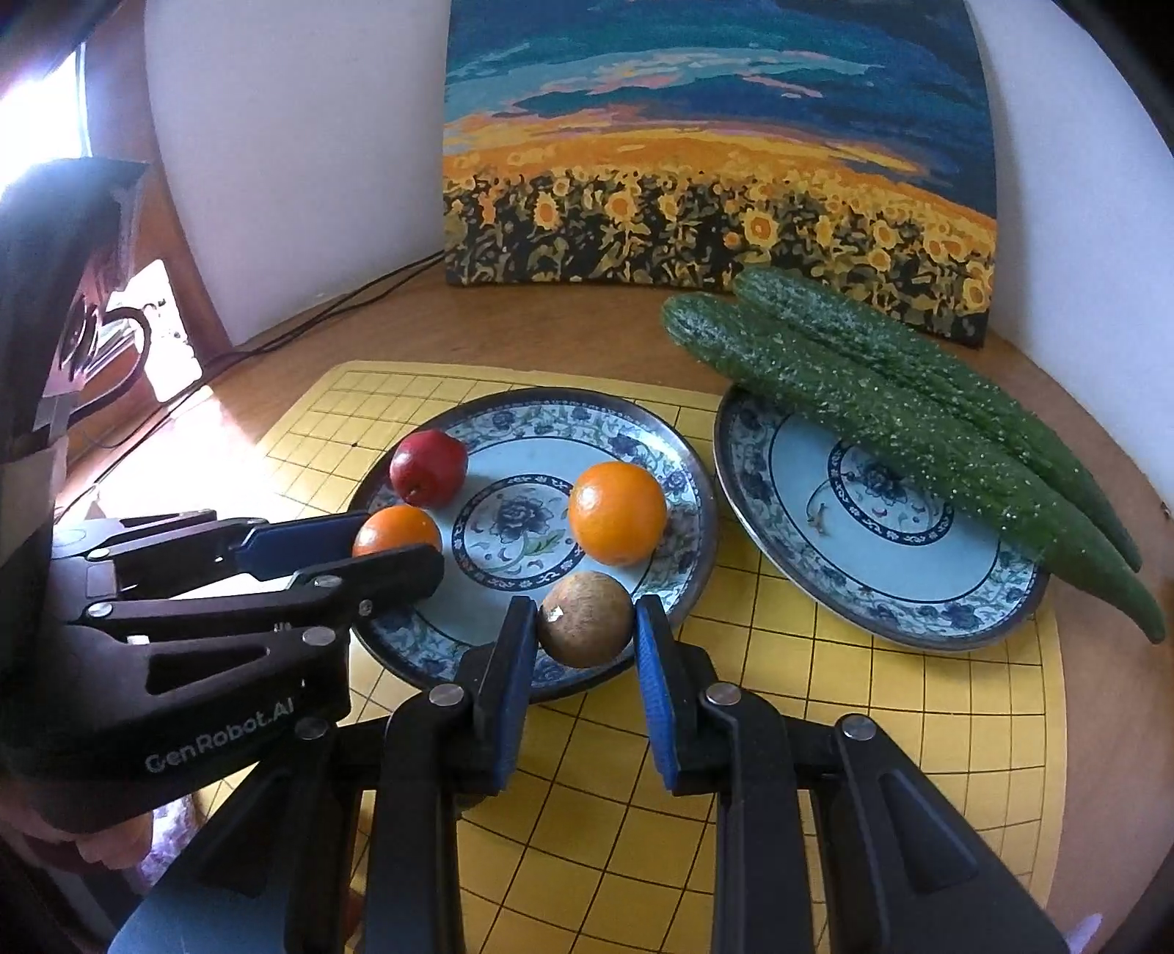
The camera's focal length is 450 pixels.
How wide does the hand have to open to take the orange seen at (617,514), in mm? approx. 32 mm
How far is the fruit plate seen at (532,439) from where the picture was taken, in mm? approx. 209 mm
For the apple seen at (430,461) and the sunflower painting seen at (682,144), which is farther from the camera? the sunflower painting
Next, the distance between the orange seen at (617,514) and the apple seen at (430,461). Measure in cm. approx. 7.9 cm
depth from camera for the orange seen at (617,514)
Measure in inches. approx. 5.6 in
